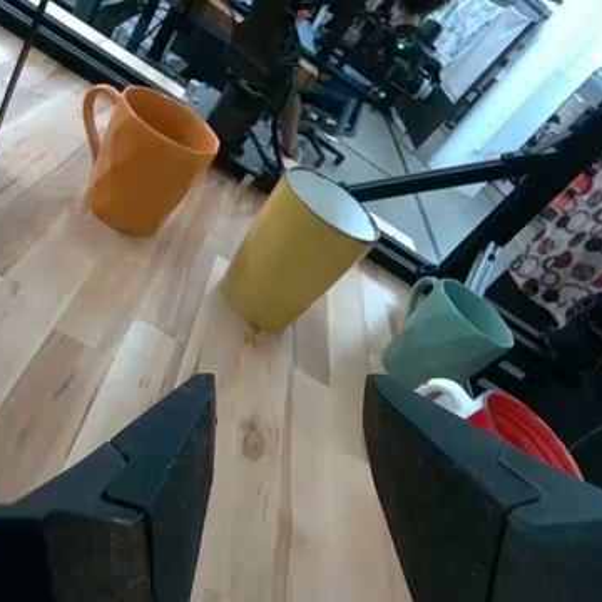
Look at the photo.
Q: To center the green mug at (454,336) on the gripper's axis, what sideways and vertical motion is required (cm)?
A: right: 17.7, then down: 13.9
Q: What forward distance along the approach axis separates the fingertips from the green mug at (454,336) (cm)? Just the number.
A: 35.8
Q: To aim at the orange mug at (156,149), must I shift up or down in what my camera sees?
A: up
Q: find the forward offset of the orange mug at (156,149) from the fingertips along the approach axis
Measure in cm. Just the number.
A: 33.1
